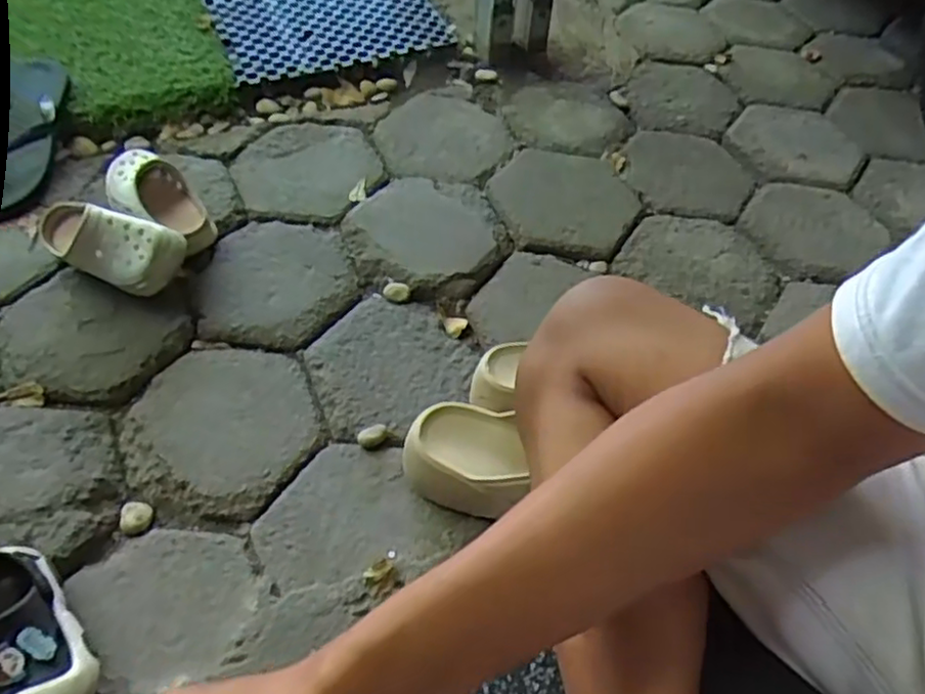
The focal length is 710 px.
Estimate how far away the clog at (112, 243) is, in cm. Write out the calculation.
Edges: (42, 216), (176, 273)
True size ≈ 16.6 cm
Apparent size = √((176 − 42)² + (273 − 216)²) = 146 px
Depth = focal length × true size ÷ apparent size = 710 × 16.6 ÷ 146 = 80.7 cm
